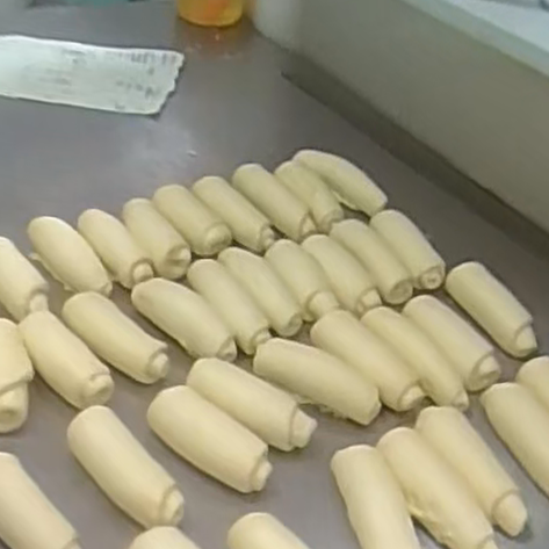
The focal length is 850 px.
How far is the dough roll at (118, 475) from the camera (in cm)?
54.0
